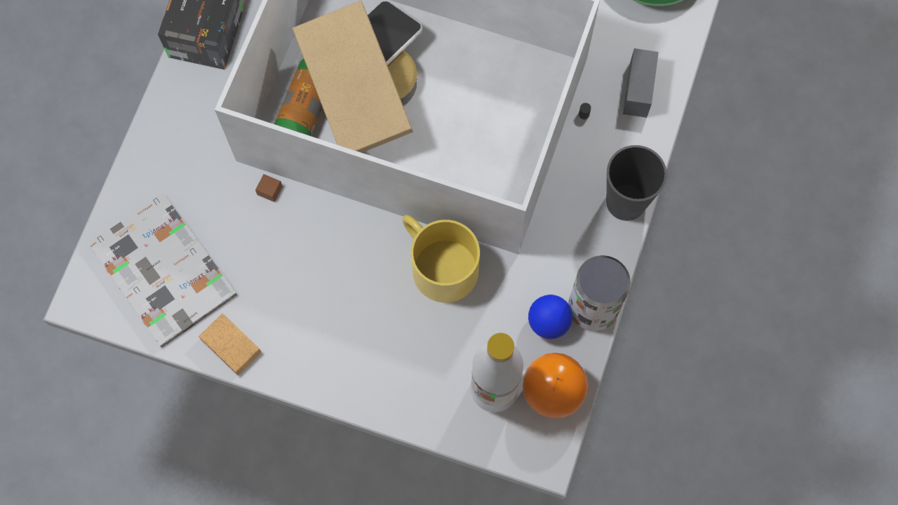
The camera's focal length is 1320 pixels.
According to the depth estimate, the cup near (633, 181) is 1.75 metres from the camera.
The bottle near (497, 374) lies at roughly 1.51 metres from the camera.
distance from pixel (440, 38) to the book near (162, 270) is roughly 0.50 metres
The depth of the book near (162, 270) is 1.72 metres.
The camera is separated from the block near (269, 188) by 1.74 metres.
